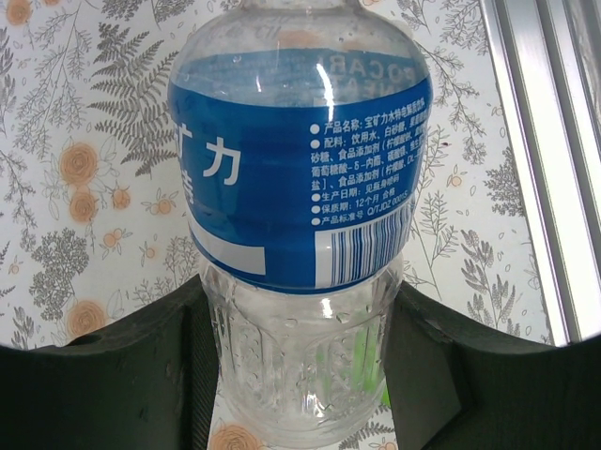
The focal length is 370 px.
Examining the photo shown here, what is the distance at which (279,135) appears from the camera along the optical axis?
2.65 inches

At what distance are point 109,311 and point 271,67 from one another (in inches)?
12.71

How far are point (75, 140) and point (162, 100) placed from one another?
0.309 ft

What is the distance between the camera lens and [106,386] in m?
0.061

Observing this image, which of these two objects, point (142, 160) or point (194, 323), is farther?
point (142, 160)

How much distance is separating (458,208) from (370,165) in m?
0.241

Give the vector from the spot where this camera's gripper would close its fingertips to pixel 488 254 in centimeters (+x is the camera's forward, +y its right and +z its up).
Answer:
(13.0, 14.5, -0.3)

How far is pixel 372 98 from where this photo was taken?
0.069 metres

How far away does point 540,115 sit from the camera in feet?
0.921

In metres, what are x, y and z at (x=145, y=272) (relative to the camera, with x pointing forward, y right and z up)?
(0.324, -0.134, -0.041)

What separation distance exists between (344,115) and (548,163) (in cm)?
28.1

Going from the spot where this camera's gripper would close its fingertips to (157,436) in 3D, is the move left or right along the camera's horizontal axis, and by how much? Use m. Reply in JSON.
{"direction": "left", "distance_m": 0.033}

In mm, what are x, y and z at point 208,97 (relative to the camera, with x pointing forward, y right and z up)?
(70, -17, 25)

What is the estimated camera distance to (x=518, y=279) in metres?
0.275

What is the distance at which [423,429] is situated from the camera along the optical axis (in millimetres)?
86

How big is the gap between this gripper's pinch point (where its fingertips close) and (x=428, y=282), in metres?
0.171

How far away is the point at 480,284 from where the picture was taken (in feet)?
0.916

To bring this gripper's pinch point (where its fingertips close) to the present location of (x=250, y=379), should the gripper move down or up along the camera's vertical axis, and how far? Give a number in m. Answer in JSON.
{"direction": "down", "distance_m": 0.029}

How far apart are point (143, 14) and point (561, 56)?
0.361 meters

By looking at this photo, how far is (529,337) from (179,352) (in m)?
0.274

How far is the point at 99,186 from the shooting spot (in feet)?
1.108

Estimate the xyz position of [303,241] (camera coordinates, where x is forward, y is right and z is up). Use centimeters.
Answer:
(7.8, 0.1, -0.3)

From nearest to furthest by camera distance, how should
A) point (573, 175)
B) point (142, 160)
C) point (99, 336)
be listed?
point (99, 336) → point (573, 175) → point (142, 160)

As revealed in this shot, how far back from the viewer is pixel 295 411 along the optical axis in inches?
4.66

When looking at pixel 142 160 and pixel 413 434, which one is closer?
pixel 413 434

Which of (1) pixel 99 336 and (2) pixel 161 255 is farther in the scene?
(2) pixel 161 255

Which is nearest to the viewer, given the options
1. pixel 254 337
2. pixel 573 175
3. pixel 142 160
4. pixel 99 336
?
pixel 99 336
